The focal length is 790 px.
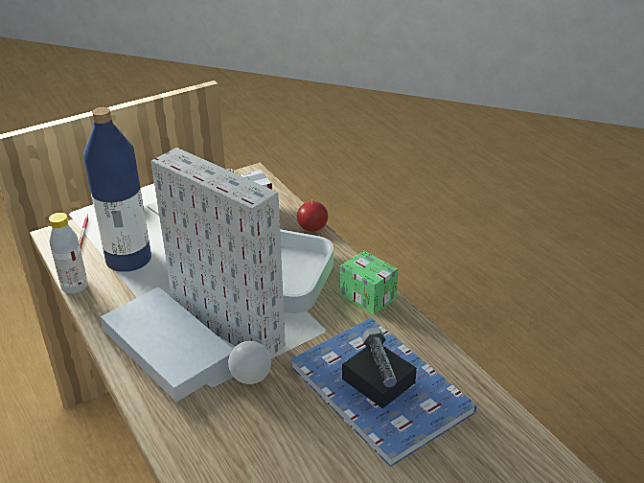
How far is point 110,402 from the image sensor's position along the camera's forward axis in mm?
2190

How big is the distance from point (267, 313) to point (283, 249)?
30.6 centimetres

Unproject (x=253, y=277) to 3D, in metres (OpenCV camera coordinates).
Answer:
(-0.102, 0.054, 1.177)

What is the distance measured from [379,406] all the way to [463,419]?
12.6 cm

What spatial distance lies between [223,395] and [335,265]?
0.372 meters

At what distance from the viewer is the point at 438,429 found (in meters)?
1.148

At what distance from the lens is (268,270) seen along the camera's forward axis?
46.78 inches

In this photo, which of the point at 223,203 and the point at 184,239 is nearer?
the point at 223,203

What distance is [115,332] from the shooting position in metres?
1.293

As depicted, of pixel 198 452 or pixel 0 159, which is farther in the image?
pixel 0 159

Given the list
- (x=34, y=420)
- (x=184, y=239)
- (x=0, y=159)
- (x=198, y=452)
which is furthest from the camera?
(x=34, y=420)

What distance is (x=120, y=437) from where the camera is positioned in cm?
209.1

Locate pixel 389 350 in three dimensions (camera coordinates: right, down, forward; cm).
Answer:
(10.4, 16.8, 122.6)

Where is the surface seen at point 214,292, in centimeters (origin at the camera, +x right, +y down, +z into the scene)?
(-17.4, 8.3, 127.1)

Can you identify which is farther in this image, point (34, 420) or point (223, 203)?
point (34, 420)

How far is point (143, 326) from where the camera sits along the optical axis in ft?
4.270

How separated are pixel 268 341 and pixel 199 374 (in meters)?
0.122

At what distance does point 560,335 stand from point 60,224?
5.263 feet

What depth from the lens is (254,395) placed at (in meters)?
1.220

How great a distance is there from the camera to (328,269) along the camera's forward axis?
57.04 inches

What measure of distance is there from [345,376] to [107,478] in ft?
3.418

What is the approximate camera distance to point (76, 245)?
1.380m

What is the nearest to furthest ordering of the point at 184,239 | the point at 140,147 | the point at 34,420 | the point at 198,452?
1. the point at 198,452
2. the point at 184,239
3. the point at 140,147
4. the point at 34,420
